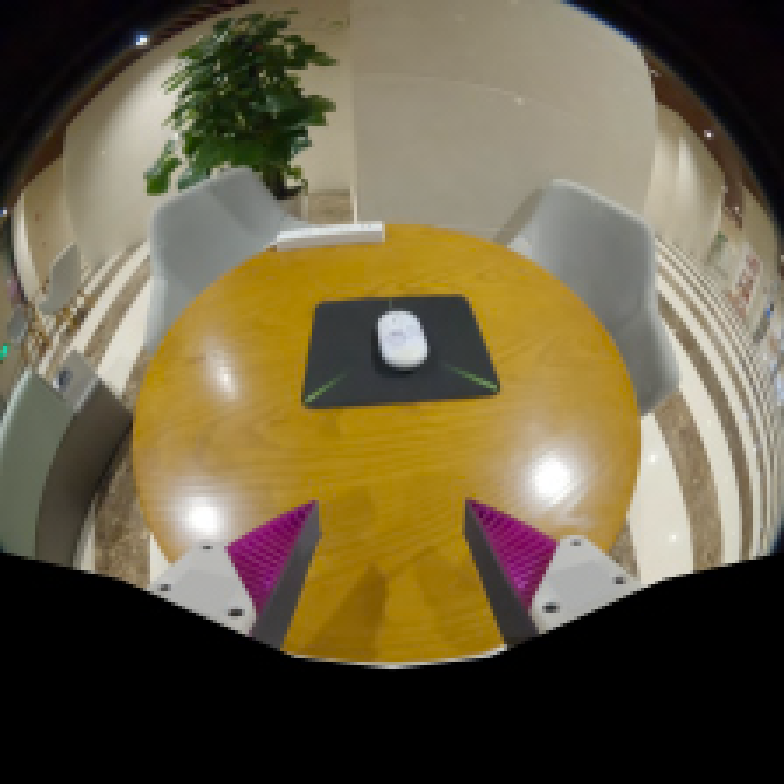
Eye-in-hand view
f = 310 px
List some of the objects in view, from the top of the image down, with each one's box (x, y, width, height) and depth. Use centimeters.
gray chair: [144, 168, 160, 186], 92.3 cm
gray chair: [508, 178, 171, 238], 85.0 cm
white rectangular box: [276, 220, 109, 32], 57.7 cm
black mouse pad: [301, 298, 199, 112], 38.9 cm
white computer mouse: [378, 312, 49, 59], 38.1 cm

